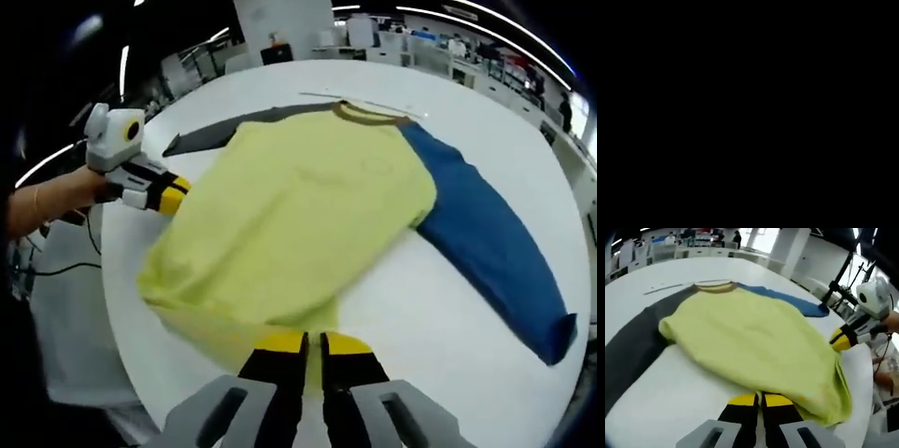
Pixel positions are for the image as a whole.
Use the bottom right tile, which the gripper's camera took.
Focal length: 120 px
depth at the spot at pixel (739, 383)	0.11 m.
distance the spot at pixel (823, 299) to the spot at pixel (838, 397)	0.77 m.
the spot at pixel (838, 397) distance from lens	0.12 m.
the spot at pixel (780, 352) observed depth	0.16 m.
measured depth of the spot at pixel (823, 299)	0.69 m.
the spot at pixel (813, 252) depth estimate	3.20 m.
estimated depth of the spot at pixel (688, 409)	0.09 m.
